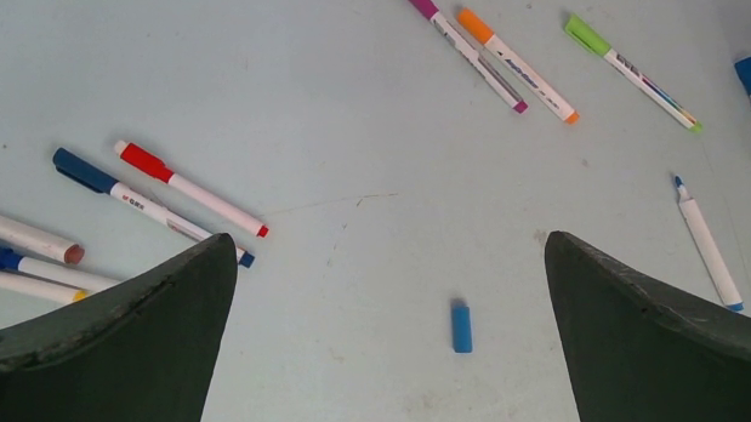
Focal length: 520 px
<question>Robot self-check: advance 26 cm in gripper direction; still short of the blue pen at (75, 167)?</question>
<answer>no</answer>
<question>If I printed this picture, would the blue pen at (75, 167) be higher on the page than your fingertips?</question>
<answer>yes</answer>
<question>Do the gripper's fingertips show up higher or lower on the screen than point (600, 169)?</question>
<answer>lower</answer>
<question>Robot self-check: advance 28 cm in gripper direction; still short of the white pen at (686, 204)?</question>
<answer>no</answer>
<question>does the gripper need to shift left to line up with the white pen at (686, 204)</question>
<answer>no</answer>
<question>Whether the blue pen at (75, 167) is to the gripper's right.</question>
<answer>no</answer>
